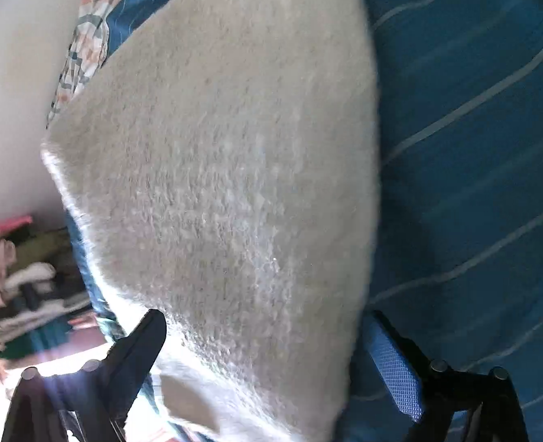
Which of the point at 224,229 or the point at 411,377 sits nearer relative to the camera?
the point at 411,377

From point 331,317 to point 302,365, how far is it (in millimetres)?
34

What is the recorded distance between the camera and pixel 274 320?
116 millimetres

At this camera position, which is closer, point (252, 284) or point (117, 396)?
point (117, 396)

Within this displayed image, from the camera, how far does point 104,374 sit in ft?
0.18

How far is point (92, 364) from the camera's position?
0.184ft

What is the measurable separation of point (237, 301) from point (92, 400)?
8.8cm

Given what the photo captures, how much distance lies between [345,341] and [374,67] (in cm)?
13.4

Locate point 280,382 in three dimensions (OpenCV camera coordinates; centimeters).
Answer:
(0.6, 9.2, 12.2)

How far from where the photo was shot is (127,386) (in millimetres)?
61

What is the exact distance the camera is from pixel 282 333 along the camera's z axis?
116 millimetres

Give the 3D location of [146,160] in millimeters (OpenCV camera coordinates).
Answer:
(-79, -40, 142)

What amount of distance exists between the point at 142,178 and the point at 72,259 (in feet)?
6.63

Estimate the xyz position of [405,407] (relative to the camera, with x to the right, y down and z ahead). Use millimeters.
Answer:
(47, 62, 58)

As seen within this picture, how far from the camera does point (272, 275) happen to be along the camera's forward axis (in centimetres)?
11.3

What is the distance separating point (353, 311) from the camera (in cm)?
11.1

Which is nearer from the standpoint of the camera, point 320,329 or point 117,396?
point 117,396

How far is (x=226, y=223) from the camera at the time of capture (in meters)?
0.12

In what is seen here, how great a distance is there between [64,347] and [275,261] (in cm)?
192.8

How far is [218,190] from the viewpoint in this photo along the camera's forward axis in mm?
120

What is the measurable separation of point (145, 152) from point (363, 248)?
0.459 feet
